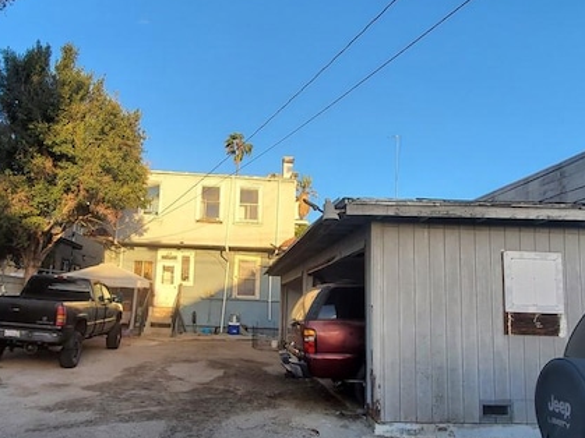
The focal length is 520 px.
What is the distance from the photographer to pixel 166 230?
20176 mm

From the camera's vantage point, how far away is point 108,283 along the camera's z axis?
16.4m

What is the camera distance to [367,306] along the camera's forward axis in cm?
677

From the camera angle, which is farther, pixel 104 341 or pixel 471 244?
pixel 104 341

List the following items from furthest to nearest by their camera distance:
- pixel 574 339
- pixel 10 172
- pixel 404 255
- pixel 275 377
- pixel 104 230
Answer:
pixel 104 230 > pixel 10 172 > pixel 275 377 > pixel 404 255 > pixel 574 339

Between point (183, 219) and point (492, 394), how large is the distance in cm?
1553

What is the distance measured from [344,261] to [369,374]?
2835 mm

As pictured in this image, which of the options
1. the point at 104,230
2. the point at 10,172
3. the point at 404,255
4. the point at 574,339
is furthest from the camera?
the point at 104,230

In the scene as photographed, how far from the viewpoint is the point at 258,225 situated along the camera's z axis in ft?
67.7

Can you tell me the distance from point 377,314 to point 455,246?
142cm

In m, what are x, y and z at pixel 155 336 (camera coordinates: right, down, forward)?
(-4.81, 4.14, 17.63)

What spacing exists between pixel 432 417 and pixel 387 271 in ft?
6.28

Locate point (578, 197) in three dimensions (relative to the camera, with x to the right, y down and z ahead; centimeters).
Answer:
(590, -43, 1106)

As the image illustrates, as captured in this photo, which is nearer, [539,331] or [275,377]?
[539,331]

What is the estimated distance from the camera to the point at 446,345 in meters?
6.69

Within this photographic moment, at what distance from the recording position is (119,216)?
18900mm

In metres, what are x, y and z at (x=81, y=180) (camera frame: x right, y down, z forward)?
(-6.16, -1.11, 14.80)

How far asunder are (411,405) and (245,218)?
48.9 ft

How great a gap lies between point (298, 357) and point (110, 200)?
10.0 metres

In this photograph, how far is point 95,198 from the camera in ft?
50.8

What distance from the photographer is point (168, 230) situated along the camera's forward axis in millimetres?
20179

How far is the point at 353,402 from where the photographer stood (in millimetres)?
8246

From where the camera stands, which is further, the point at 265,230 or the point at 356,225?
the point at 265,230
